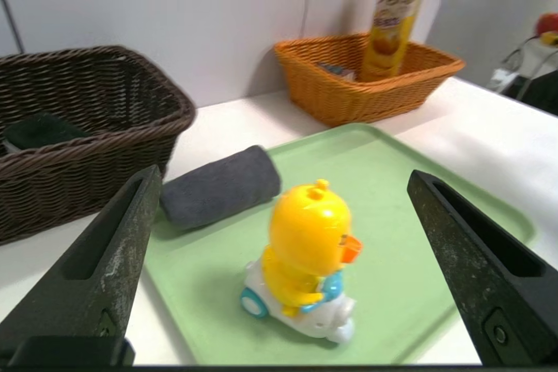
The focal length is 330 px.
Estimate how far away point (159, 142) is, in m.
0.29
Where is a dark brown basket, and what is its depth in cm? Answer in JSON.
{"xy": [2, 195], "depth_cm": 24.8}
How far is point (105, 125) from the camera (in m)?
0.43
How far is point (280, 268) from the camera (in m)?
0.23
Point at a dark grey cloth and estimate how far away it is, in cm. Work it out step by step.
Location: (234, 184)
Endpoints: (209, 163), (230, 216)
Apparent size = sqrt((230 - 209)^2 + (216 - 163)^2) = 57 px
Physical size ≈ 5.5 cm
Depth = focal length * physical size / apparent size = 330 * 5.5 / 57 = 31.8 cm
